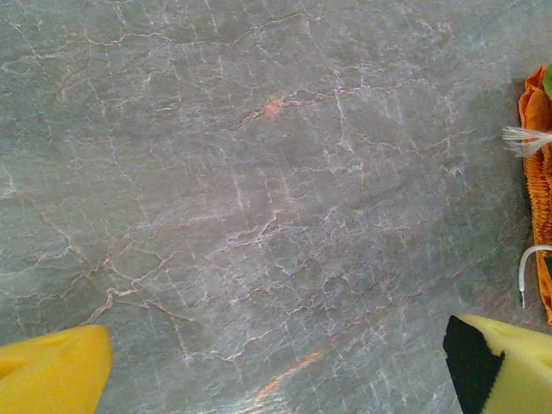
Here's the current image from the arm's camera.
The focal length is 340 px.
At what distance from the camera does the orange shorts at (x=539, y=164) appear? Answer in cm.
I'd say 38.2 centimetres.
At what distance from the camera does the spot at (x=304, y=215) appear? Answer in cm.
I'd say 23.3 centimetres.
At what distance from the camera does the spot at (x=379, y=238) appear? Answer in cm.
I'd say 26.4 centimetres.
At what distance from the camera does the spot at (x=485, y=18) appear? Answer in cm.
I'd say 40.1 centimetres.
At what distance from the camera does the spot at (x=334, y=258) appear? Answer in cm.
I'd say 24.0 centimetres.
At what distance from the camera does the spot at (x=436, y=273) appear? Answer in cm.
I'd say 29.2 centimetres.
